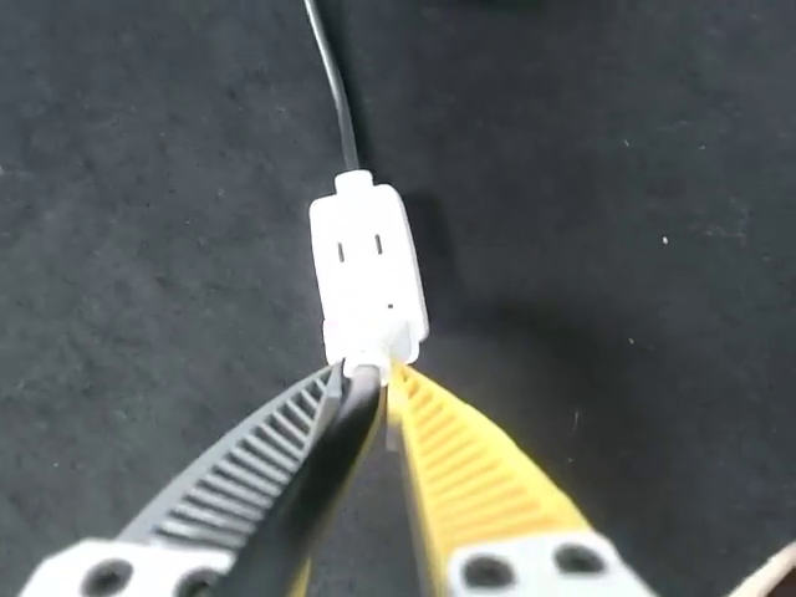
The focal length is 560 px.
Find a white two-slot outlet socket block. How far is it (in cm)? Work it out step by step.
Position in the image: (367, 261)
Endpoints: (318, 277), (416, 265)
Apparent size = √((416 − 318)² + (277 − 265)²) = 99 px
Actual size ≈ 2.9 cm
Distance = focal length × actual size ÷ apparent size = 560 × 2.9 ÷ 99 = 16.4 cm
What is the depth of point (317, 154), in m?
0.20
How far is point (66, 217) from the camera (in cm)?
21.2
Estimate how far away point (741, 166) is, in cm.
17.9
